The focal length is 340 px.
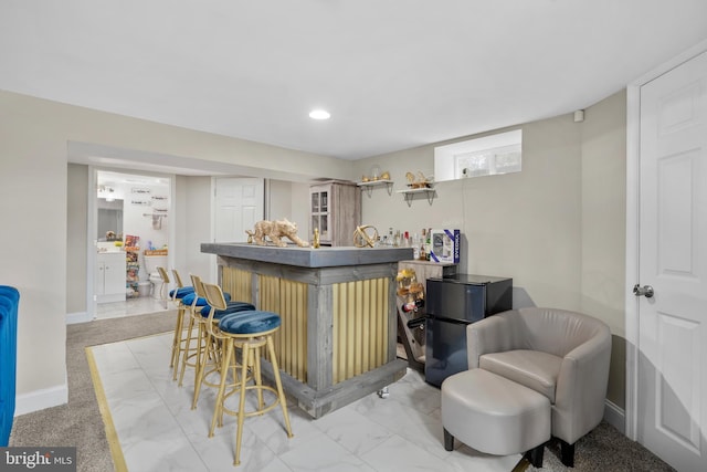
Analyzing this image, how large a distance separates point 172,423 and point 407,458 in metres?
1.60

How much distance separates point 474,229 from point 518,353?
4.76 ft

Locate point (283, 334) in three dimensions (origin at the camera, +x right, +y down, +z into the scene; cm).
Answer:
(-58, 81, 277)

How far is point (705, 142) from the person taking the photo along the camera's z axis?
1803 mm

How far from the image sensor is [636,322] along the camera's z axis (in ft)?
7.31

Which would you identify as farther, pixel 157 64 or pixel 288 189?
pixel 288 189

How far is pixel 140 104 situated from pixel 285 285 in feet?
6.17

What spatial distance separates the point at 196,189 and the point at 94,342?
294 centimetres

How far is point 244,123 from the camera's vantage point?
3.23 metres

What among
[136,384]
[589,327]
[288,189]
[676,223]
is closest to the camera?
[676,223]

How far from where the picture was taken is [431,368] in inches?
118

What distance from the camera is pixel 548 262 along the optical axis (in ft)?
9.89

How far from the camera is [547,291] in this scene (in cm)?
302

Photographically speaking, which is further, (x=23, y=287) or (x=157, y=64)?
(x=23, y=287)

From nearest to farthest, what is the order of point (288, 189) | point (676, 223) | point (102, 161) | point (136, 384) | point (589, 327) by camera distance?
point (676, 223) < point (589, 327) < point (136, 384) < point (102, 161) < point (288, 189)

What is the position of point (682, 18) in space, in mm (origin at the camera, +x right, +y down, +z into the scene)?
(1557, -1031, 1596)

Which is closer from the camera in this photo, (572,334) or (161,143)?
(572,334)

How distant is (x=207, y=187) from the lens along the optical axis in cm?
607

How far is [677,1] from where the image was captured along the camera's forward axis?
4.85 feet

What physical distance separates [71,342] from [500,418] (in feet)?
15.6

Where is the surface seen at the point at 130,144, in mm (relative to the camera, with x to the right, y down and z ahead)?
(-2008, -827, 3039)

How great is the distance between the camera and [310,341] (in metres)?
2.35

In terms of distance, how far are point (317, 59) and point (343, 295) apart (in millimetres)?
1575
